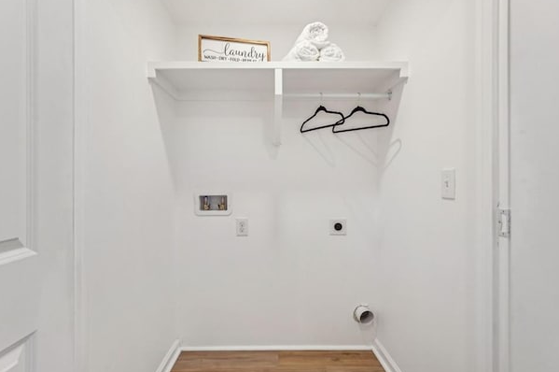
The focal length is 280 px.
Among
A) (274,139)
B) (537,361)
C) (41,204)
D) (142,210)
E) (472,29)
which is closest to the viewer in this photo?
(41,204)

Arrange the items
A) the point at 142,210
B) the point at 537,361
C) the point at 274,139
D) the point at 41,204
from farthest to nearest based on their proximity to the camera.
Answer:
the point at 274,139 > the point at 142,210 > the point at 537,361 > the point at 41,204

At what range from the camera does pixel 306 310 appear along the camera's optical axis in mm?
1863

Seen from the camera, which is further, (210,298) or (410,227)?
(210,298)

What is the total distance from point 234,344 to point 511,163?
1782mm

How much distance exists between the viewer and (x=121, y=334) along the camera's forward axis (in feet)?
3.78

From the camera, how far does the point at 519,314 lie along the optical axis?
87 centimetres

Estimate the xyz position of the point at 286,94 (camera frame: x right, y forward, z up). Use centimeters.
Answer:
(4, 162, 53)

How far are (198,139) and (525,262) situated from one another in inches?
66.1

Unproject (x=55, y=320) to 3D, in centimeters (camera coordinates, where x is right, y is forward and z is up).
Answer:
(-58, 70, -34)

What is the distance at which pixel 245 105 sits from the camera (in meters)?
1.83

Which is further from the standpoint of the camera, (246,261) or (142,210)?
(246,261)

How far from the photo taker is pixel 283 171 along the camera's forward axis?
1852 millimetres

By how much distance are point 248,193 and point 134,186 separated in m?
0.73

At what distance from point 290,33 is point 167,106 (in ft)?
3.10

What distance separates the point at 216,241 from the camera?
1.84m

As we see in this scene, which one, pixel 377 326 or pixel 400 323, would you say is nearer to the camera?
pixel 400 323

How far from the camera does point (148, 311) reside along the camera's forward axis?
1.43 metres

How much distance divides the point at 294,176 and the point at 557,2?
1.34 m

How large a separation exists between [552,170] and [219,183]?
5.09 ft

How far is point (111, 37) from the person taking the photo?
1.09 m

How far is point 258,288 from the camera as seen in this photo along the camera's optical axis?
185 cm

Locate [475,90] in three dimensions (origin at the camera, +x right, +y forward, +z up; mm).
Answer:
(671, 982, 328)
